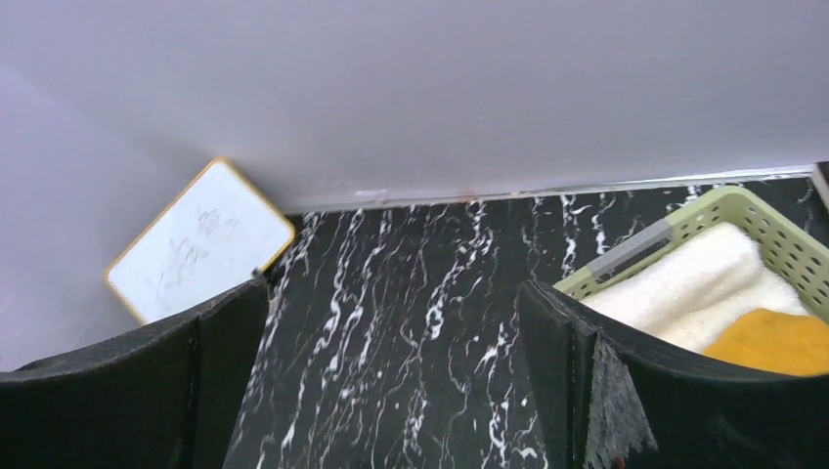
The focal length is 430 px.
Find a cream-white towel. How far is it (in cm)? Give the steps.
Location: (709, 282)
Endpoints: (665, 256), (714, 340)
Span in the image = √((714 - 665)² + (340 - 256)²) = 97 px
Actual span ≈ 8.1 cm
Depth = focal length · actual span / span in the image = 430 · 8.1 / 97 = 35.9 cm
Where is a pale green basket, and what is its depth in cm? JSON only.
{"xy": [796, 256], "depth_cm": 34.2}
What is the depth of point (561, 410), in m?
0.107
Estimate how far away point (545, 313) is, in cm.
11.8
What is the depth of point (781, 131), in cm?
40.2
